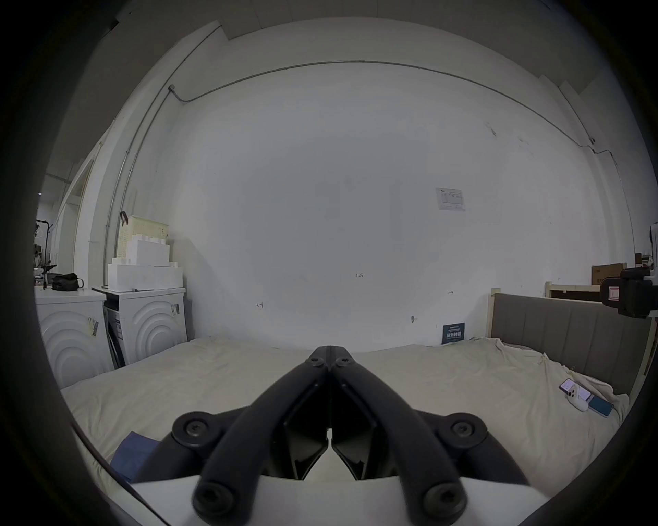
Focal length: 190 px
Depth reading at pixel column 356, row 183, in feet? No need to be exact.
4 ft

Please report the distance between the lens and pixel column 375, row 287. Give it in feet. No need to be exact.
4 ft

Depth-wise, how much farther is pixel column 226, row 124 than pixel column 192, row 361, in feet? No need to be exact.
2 ft

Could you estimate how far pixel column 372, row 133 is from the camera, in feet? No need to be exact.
4 ft

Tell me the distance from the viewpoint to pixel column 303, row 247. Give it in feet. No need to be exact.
4 ft

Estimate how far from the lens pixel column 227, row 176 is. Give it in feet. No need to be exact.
4 ft

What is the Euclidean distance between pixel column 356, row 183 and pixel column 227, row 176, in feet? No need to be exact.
3 ft

